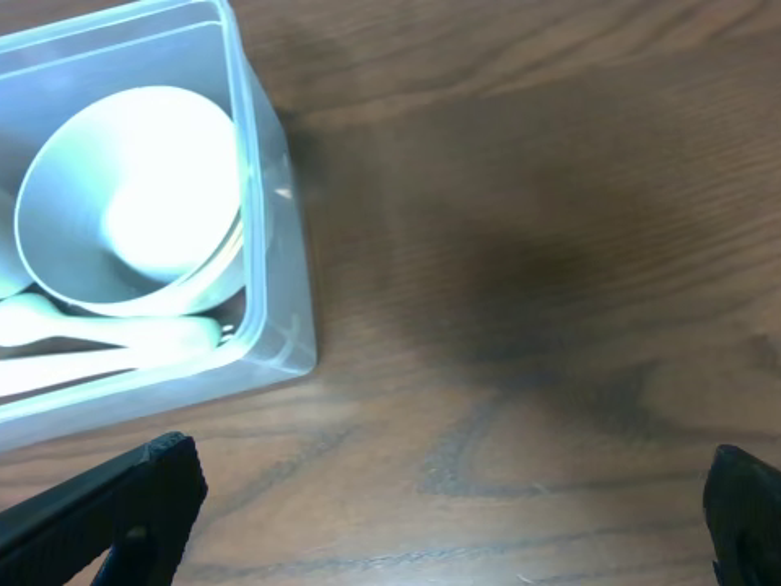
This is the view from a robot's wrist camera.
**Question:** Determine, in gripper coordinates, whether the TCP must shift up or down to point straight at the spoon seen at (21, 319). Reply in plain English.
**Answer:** For pointing at the spoon seen at (21, 319), the required vertical shift in the gripper frame is down.

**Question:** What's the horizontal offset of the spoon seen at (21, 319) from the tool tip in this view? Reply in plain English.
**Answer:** The side offset from the fingertips to the spoon seen at (21, 319) works out to 24.0 centimetres left.

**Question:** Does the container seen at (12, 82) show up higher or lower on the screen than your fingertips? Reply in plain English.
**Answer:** The container seen at (12, 82) is higher in the picture.

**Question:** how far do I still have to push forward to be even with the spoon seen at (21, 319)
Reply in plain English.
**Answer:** Moving straight along its axis, the tool tip reaches the level of the spoon seen at (21, 319) after 18.8 centimetres.

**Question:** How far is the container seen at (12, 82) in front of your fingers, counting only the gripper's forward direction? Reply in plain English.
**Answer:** Ignoring sideways offset, the container seen at (12, 82) is ahead of the fingertips along the gripper's axis by 20.8 centimetres.

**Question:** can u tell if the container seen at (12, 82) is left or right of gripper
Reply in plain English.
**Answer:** The container seen at (12, 82) lies to the gripper's left.

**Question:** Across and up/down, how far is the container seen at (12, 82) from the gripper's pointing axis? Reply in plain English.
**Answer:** The in-plane displacement from the gripper axis to the container seen at (12, 82) amounts to 21.9 centimetres left and 5.7 centimetres up.

